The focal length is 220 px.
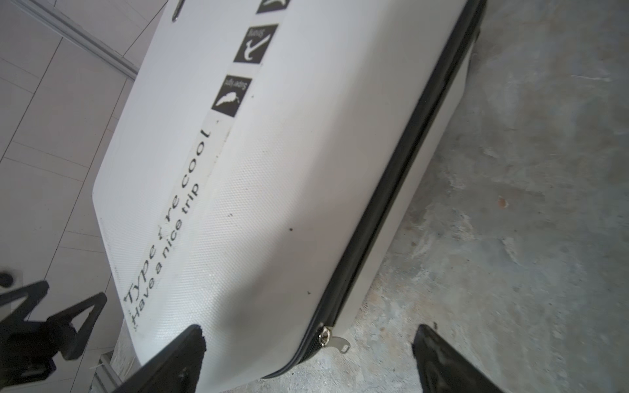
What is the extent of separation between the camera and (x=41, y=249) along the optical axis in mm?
527

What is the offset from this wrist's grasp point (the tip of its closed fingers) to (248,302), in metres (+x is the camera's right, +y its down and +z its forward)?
(-0.027, -0.007, 0.018)

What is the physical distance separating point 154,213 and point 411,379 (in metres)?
0.264

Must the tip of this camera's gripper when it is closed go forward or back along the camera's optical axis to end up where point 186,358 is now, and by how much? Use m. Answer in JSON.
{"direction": "back", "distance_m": 0.017}

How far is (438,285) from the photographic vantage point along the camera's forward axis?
22.5 cm

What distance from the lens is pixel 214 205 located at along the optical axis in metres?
0.108

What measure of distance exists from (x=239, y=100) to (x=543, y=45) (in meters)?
0.322

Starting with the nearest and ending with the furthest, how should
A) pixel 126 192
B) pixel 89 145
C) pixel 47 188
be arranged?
pixel 126 192
pixel 47 188
pixel 89 145

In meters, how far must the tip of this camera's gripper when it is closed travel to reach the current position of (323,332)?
0.080

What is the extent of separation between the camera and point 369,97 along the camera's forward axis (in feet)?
0.378

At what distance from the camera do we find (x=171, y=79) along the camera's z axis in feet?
0.603

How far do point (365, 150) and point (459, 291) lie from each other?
178mm

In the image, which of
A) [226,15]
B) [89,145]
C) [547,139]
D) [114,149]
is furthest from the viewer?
[89,145]

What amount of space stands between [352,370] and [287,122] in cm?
25.9

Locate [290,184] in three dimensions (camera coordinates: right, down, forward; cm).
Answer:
(-0.6, -1.2, 10.5)

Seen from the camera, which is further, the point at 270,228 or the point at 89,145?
the point at 89,145

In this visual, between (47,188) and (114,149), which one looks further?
(47,188)

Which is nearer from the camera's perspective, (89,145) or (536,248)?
(536,248)

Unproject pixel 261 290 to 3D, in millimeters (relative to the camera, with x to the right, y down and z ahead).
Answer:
(-21, 38, 114)

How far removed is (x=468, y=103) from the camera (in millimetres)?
255

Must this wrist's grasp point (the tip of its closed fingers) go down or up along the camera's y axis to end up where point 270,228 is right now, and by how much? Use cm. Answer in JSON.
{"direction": "up", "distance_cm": 4.3}

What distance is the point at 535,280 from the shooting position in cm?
18.7

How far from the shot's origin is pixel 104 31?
54.9 cm

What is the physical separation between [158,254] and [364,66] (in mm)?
145

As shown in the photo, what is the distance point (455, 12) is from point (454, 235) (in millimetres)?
177

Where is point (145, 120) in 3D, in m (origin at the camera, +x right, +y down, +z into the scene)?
(-0.141, -0.077, 0.199)

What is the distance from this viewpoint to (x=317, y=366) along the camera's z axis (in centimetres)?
27.1
